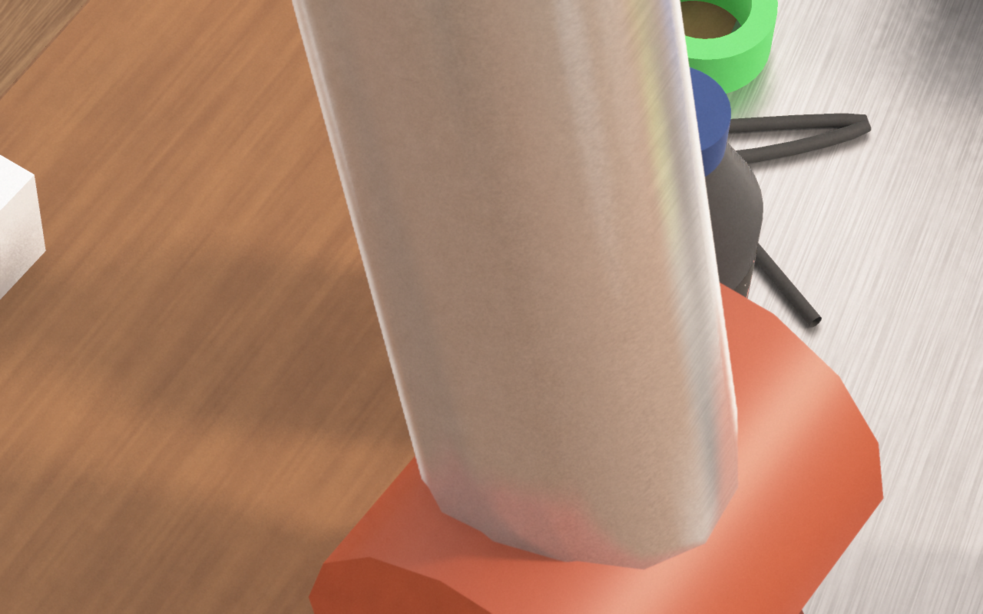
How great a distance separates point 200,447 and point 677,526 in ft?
0.749

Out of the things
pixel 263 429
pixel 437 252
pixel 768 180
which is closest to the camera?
pixel 437 252

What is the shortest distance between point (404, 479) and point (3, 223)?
211 mm

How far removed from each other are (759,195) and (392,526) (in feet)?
0.561

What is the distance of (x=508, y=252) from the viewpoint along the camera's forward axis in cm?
59.2

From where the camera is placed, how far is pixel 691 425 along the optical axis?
65.4 cm

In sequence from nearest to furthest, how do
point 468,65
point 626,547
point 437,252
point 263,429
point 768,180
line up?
1. point 468,65
2. point 437,252
3. point 626,547
4. point 263,429
5. point 768,180

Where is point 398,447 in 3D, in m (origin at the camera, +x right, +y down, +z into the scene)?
(-0.027, 0.041, 0.864)

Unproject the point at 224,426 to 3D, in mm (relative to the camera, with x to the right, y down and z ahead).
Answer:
(-79, 35, 866)

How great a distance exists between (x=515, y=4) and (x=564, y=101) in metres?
0.028

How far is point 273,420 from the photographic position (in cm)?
86.8

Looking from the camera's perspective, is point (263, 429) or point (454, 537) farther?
point (263, 429)

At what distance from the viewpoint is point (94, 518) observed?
0.847 meters

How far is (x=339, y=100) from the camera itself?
58.1cm

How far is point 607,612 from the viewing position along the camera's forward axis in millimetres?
668

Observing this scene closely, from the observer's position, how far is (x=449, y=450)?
0.656 meters

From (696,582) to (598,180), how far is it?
5.26 inches

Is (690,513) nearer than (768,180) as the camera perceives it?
Yes

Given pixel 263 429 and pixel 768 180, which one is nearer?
pixel 263 429

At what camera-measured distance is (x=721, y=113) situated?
76.7cm

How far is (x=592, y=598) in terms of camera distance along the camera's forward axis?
2.191 ft

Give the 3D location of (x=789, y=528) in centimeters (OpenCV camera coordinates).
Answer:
(7.1, 5.3, 70.1)

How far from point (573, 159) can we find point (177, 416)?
1.037 ft
